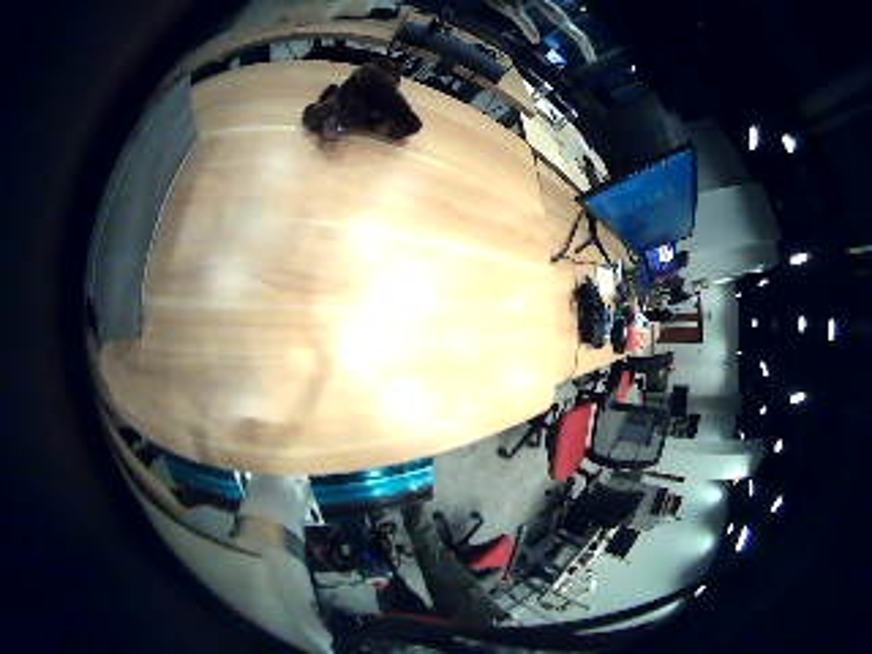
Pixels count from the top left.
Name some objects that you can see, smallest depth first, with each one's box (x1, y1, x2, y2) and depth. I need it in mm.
1. black bag: [572, 278, 608, 349]; 566 mm
2. black bag: [610, 305, 635, 354]; 750 mm
3. red office chair: [548, 401, 597, 482]; 929 mm
4. red office chair: [616, 371, 635, 403]; 1474 mm

